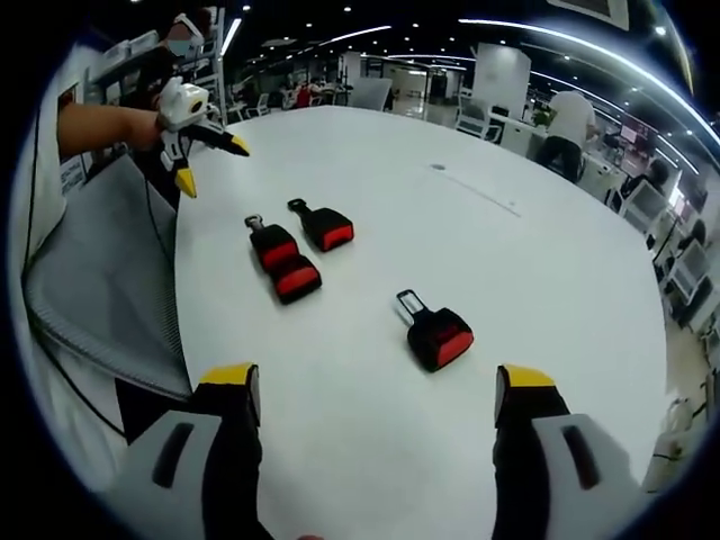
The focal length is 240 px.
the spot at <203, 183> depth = 53.6 cm
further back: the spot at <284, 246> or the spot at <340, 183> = the spot at <340, 183>
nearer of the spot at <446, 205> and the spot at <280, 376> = the spot at <280, 376>
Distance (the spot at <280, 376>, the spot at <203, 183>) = 62.1 cm
